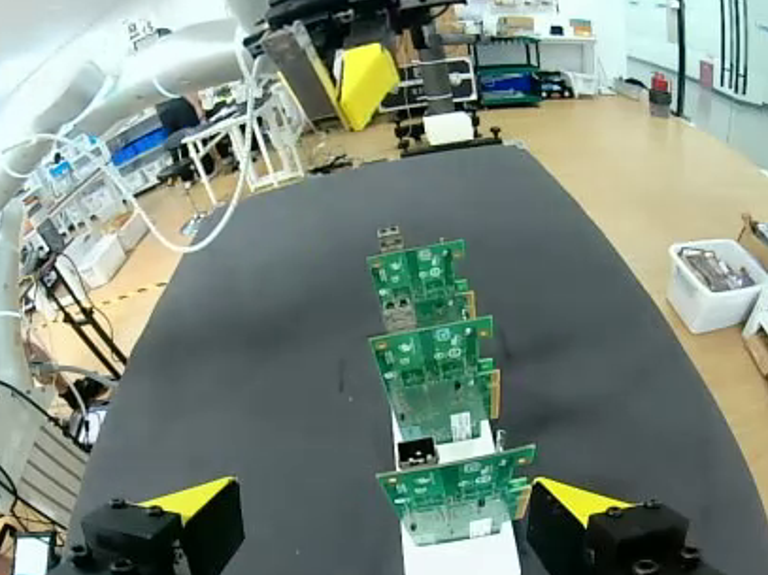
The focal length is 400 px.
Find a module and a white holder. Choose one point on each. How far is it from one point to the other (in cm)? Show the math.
Module: at (444, 391), depth ≈ 23.7 cm
White holder: at (468, 566), depth ≈ 23.8 cm
Offset in the image plane ≈ 12.3 cm
Depth offset = 23.8 − 23.7 = 0.1 cm
Straight-line distance = √(offset in the image plane² + depth offset²) = √(12.3² + 0.1²) = 12.3 cm
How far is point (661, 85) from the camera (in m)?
2.763
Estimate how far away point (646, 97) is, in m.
3.115
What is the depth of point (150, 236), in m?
2.685
